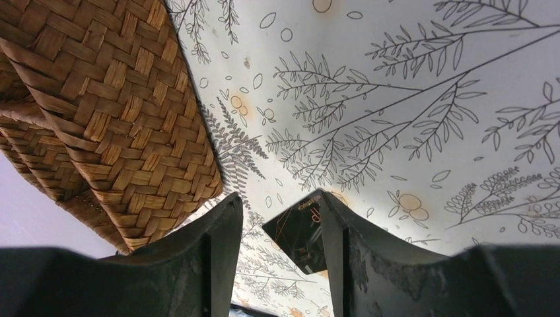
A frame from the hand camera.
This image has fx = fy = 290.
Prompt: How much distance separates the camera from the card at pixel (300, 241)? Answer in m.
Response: Roughly 0.210 m from the viewpoint.

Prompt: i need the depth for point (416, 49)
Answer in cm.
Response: Somewhere near 10.1 cm.

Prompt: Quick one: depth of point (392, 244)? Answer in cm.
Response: 7.8 cm or so.

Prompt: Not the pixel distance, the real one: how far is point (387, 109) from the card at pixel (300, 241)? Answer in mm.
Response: approx 126 mm

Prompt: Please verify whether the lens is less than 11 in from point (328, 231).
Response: Yes

